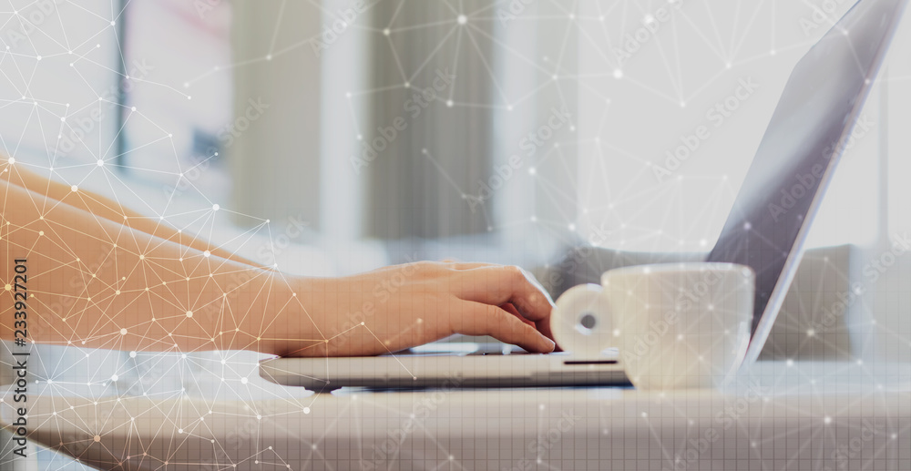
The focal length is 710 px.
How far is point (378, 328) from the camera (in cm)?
37.8
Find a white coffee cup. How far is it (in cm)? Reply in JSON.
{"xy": [662, 322], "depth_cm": 36.2}
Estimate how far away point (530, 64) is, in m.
0.384
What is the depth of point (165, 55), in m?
0.390
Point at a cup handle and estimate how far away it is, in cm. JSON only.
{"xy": [583, 322], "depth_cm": 37.6}
